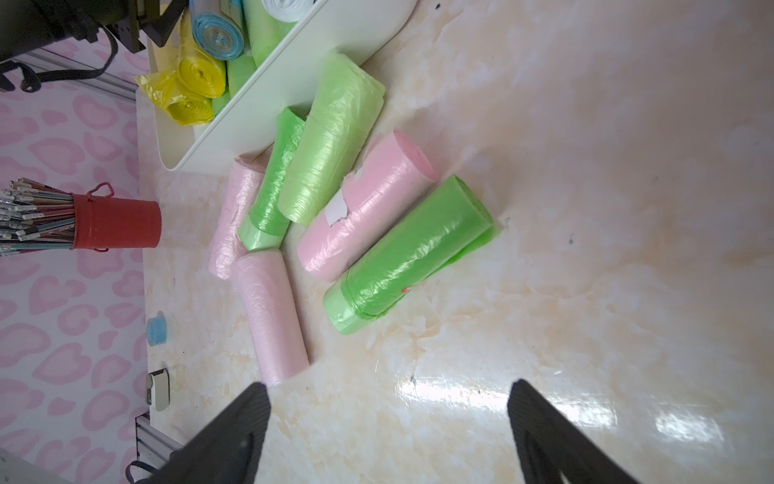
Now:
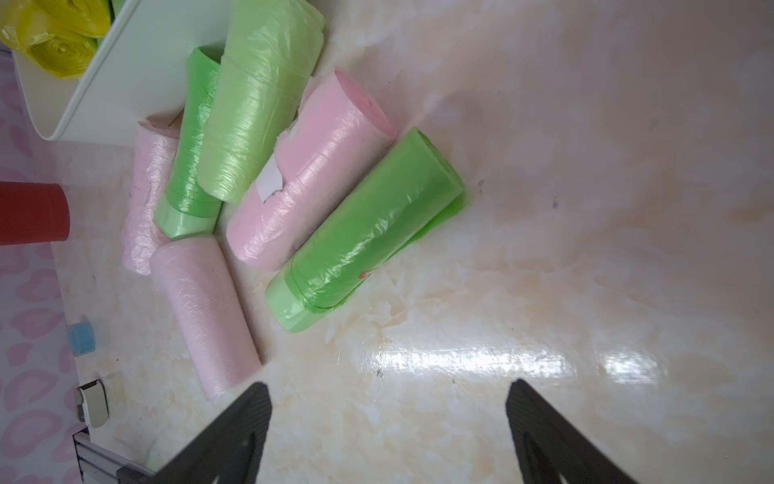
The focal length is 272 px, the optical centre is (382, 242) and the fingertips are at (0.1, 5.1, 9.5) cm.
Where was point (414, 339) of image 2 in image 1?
[445, 350]
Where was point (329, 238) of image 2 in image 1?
[379, 257]
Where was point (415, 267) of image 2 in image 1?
[449, 287]
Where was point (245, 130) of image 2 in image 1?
[319, 170]
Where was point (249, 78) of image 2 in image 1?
[326, 132]
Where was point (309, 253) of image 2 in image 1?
[363, 268]
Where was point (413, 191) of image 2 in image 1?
[450, 224]
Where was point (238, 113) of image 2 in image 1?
[315, 158]
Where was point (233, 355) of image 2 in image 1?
[288, 352]
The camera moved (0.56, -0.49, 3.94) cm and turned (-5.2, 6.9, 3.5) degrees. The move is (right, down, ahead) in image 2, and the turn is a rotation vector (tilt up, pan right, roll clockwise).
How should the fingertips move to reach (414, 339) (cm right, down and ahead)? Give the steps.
Same point in image 1: (445, 350)
Lens distortion: small, but non-square pixels can throw off triangulation
Depth by eye: about 18.8 cm
Right of the camera: about 2.2 cm
Down from the camera: about 6.2 cm
From the fingertips = (right, down, depth) - fingertips = (2.2, 6.2, 18.8) - (0.1, 5.1, 9.5) = (2.1, 1.1, 9.3) cm
Between the fingers? no
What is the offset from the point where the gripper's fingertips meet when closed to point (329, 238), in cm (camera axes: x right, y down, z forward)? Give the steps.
Same point in image 1: (379, 257)
Lens distortion: small
Corrected for the turn = (379, 257) rotated by (5.2, -6.9, -3.5) degrees = (346, 233)
Parallax in x = 346 - 329 = 17 px
Pixels from centre = 346 - 382 = -36 px
Depth = (focal length * move right - pixels from centre * move ahead) / parallax = (272 * 0.56 - (-36) * 3.94) / 17 = (152.32 - (-141.84)) / 17 = 294.16 / 17 = 17.3 cm
Right of the camera = (x - centre x) * depth / focal length = (329 - 382) * 17.3 / 272 = -3.4 cm
Down from the camera = (y - centre y) * depth / focal length = (238 - 242) * 17.3 / 272 = -0.3 cm
From the fingertips = (right, down, depth) - fingertips = (-3.4, -0.3, 17.3) - (0.1, 5.1, 9.5) = (-3.5, -5.4, 7.8) cm
Between the fingers? no
